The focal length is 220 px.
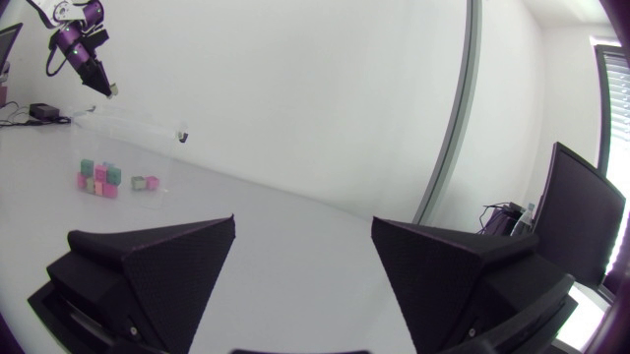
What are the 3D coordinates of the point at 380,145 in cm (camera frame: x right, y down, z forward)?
(28.6, -8.0, 82.8)

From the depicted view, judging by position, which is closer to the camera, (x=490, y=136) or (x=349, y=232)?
(x=349, y=232)

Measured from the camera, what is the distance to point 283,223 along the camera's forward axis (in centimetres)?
55.7

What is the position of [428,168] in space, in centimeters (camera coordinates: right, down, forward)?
(53.9, 1.3, 88.3)

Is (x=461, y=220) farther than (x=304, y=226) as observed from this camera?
Yes

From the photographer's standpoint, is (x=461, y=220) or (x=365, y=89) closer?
(x=365, y=89)

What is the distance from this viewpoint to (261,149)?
0.775 metres

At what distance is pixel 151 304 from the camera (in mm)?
41

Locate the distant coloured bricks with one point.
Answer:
(103, 177)

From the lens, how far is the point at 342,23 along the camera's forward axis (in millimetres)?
702

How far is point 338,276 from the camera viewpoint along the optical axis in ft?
1.302

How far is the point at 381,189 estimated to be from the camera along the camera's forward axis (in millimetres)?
871

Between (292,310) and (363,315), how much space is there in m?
0.121

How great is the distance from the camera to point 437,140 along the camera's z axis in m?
0.859

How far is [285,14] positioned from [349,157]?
58.7cm

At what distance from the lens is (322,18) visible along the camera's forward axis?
0.690 m

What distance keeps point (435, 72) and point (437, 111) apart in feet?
0.571

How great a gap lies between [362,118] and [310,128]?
19.8cm
